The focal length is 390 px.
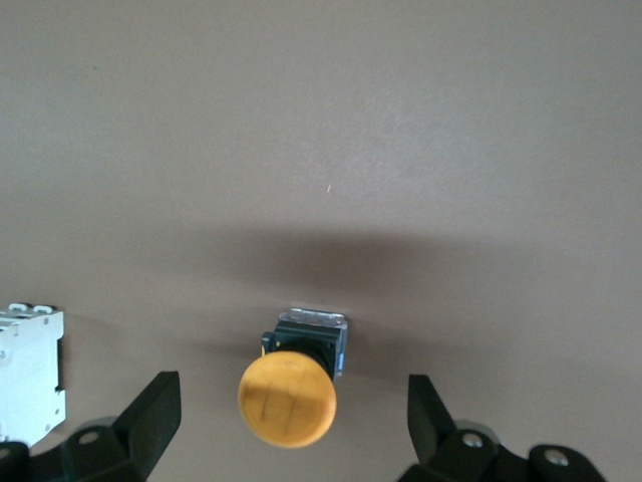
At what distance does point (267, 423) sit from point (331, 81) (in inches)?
6.73

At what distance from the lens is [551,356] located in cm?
21.2

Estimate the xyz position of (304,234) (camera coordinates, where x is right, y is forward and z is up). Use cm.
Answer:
(-1.1, 22.1, 0.5)

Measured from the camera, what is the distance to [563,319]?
0.687 ft

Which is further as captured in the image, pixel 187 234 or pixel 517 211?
pixel 187 234

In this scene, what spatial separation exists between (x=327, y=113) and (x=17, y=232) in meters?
0.206

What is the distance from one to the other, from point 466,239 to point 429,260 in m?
0.023

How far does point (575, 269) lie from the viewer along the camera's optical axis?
8.12 inches

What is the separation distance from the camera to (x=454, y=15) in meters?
0.201

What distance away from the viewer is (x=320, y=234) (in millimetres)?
220

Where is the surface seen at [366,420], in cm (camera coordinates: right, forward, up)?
(2.5, 22.7, -10.4)

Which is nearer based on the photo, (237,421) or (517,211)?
(517,211)

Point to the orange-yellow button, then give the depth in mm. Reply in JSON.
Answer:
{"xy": [286, 399], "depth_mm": 145}

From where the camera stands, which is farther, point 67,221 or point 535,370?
point 67,221

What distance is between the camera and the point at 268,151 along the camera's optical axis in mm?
219

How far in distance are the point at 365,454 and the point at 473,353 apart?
8.8 centimetres

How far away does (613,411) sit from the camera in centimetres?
21.1

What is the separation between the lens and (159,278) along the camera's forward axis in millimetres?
233
